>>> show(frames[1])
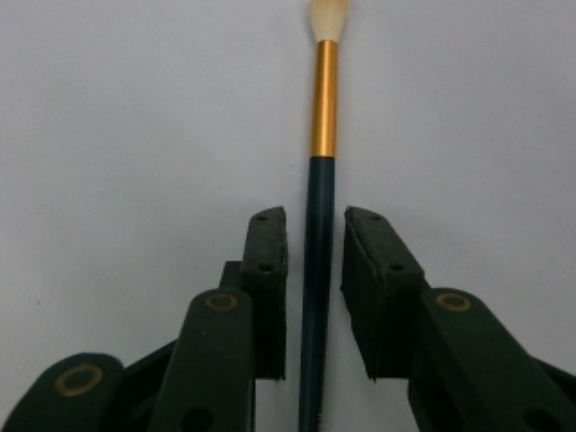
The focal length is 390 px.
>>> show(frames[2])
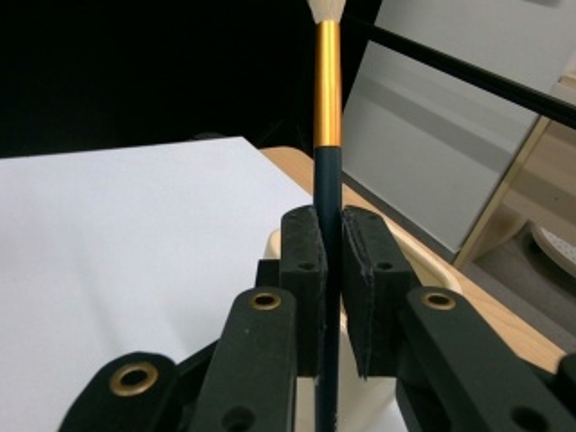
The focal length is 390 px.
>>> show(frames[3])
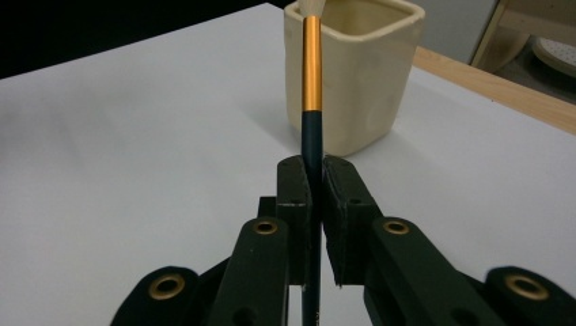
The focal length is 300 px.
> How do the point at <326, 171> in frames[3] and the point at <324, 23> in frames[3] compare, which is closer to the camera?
the point at <326, 171> in frames[3]
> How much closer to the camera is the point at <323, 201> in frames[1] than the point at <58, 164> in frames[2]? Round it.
11 inches
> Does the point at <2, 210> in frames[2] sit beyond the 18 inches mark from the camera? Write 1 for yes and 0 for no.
0
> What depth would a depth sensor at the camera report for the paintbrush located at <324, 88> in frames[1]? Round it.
roughly 5 inches
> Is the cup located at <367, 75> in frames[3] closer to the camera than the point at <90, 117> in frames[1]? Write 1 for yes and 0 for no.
0
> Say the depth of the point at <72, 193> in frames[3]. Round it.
roughly 9 inches
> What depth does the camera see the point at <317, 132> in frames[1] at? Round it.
roughly 4 inches
